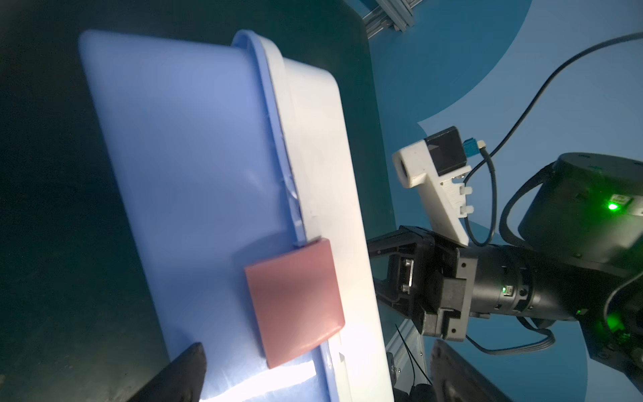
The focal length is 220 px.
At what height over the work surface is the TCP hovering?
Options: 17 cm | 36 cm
17 cm
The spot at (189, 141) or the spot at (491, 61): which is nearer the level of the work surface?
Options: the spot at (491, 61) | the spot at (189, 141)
the spot at (189, 141)
